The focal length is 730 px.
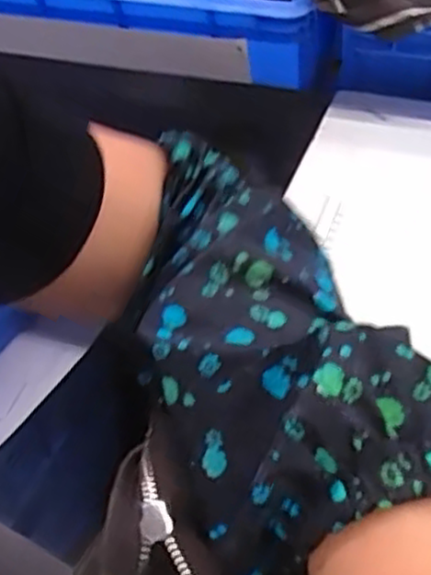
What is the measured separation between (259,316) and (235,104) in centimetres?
40.9

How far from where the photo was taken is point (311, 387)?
0.776 ft

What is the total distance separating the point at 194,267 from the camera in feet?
1.003

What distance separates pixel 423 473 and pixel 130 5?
1.681ft

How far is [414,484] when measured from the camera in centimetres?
22.9

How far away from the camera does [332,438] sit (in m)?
0.233

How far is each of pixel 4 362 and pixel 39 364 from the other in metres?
0.041

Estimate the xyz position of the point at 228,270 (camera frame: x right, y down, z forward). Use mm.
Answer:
(5, -7, 307)

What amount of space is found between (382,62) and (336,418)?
44.4cm

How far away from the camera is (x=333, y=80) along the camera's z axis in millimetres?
632

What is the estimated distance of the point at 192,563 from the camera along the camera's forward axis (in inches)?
10.31

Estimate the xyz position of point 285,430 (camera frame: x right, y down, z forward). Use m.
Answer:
(0.022, 0.045, 0.233)

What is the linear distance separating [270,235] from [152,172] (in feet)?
0.240

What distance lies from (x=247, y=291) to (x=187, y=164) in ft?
0.288

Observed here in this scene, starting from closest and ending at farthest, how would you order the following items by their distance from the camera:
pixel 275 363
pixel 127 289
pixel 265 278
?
pixel 275 363
pixel 265 278
pixel 127 289

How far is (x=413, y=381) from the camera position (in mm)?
253

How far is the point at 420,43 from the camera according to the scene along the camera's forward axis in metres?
0.568

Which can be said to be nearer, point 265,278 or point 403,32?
point 265,278

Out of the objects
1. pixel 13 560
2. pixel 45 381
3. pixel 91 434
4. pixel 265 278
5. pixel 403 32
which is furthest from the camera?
pixel 91 434

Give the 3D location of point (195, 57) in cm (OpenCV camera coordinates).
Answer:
(-1.8, -20.5, 64.1)

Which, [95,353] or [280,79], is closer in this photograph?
[280,79]

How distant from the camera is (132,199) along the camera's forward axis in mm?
344

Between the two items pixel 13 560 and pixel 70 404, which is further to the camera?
pixel 70 404
